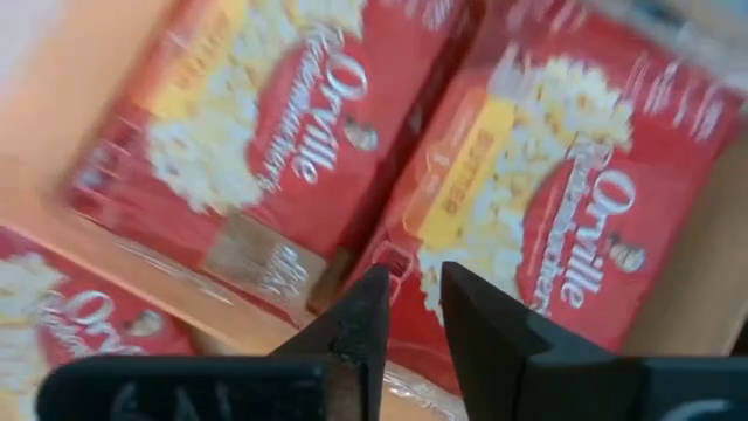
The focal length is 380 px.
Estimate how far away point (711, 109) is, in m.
0.134
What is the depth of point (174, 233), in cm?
13.1
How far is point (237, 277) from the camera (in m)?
0.131
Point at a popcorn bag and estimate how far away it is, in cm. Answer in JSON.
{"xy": [71, 317], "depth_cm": 16.0}
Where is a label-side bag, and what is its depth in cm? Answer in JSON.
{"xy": [261, 130], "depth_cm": 13.6}
